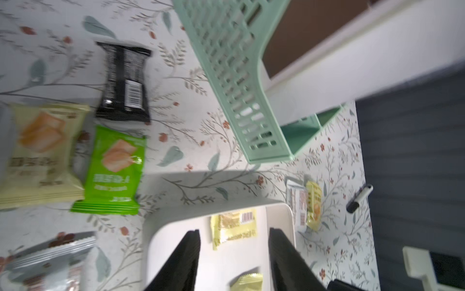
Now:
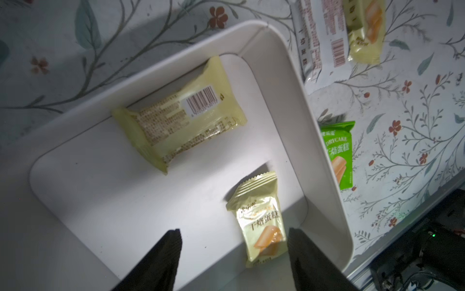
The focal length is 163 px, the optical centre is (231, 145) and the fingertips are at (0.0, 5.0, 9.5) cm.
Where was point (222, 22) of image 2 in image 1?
[261, 183]
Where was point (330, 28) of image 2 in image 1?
[300, 206]
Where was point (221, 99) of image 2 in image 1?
[253, 219]
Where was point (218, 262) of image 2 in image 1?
out of view
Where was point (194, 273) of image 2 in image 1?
out of view
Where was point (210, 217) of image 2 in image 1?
out of view
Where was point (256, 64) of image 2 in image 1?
[271, 210]
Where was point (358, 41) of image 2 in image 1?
[310, 217]
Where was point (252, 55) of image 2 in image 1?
[271, 208]
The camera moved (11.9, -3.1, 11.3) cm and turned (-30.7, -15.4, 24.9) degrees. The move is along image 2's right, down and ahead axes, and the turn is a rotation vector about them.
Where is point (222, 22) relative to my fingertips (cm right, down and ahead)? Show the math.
In image 1: (261, 183)
Lens distortion: small
Corrected for the turn = (261, 183) rotated by (30.7, 15.4, -24.9) degrees = (307, 65)
Disparity in x = 307 - 222 = 85 px
Pixels from centre = 307 - 231 = 76 px
Depth = (focal length · move right - pixels from centre · move ahead) / disparity = (163 · 11.9 - 76 · 11.3) / 85 = (1939.7 - 858.8) / 85 = 1080.9 / 85 = 12.7 cm
Right of the camera ≈ -0.7 cm
Down from the camera ≈ -9.0 cm
Offset = (right, down, depth) - fingertips = (-0.7, -9.0, 12.7) - (0.0, 5.0, 9.5) = (-0.7, -14.0, 3.2) cm
Between the fingers? no
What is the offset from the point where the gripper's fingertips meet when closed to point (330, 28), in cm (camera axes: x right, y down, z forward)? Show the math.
In image 1: (300, 206)
Lens distortion: small, but non-square pixels can throw off triangulation
Depth by eye ≈ 14.3 cm
Right of the camera ≈ 8.7 cm
Down from the camera ≈ -9.7 cm
Offset = (right, down, depth) - fingertips = (8.7, -9.7, 14.3) - (0.0, 5.0, 9.5) = (8.7, -14.7, 4.8) cm
Between the fingers? no
